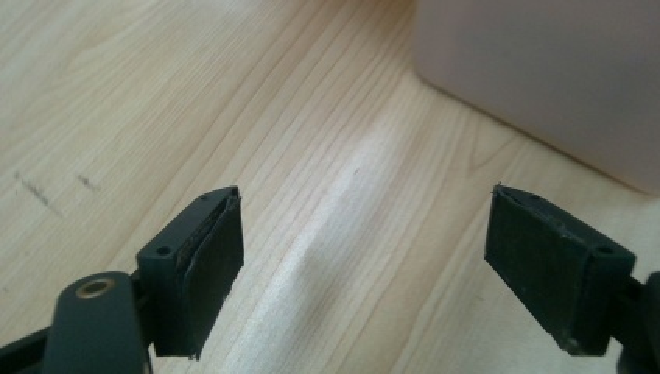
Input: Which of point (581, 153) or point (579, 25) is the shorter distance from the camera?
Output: Point (579, 25) is nearer the lens.
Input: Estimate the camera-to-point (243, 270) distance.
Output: Maybe 16.4 centimeters.
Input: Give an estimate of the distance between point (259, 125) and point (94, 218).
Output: Just about 10.0 centimeters.
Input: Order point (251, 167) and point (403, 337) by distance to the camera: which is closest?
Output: Pretty sure it's point (403, 337).
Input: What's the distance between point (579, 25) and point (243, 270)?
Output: Close to 16.5 centimeters.
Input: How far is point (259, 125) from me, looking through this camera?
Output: I'd estimate 18.5 centimeters.
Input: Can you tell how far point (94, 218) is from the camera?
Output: I'd estimate 17.8 centimeters.
